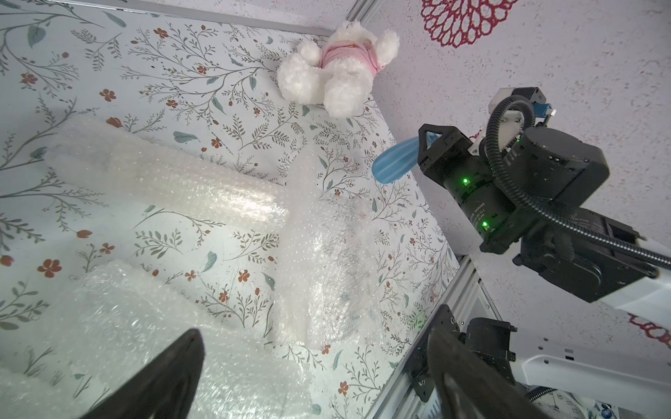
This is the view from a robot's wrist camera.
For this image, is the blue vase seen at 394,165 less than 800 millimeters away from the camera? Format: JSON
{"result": true}
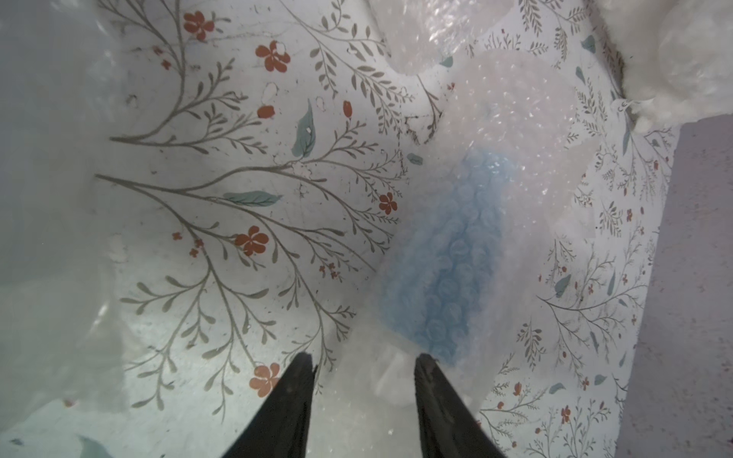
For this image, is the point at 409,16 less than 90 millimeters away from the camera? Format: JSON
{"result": false}
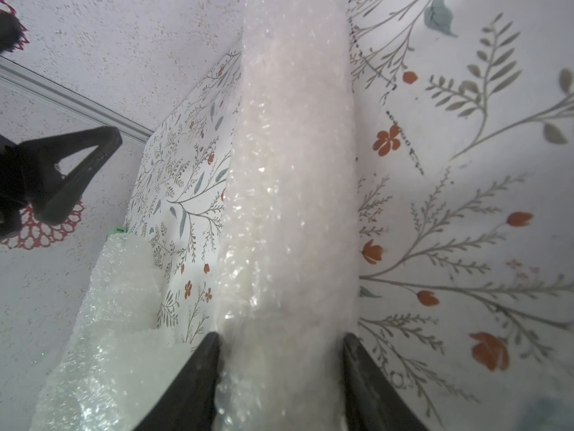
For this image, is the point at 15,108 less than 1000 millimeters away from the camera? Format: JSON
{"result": true}
